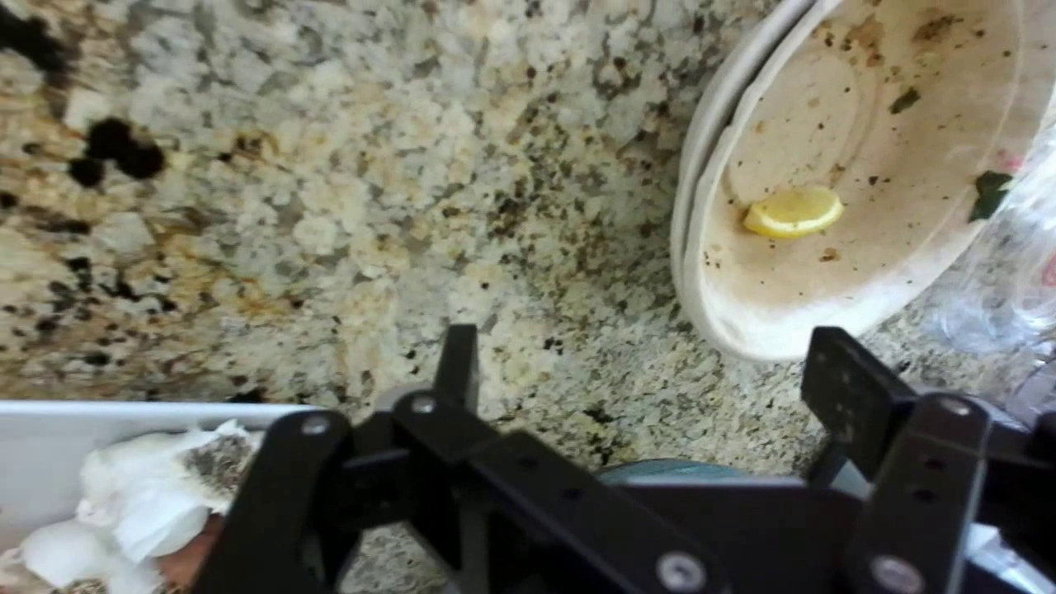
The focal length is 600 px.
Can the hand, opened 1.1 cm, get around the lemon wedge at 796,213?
no
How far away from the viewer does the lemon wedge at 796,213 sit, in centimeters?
32.4 cm
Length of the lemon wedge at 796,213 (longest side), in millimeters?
56 mm
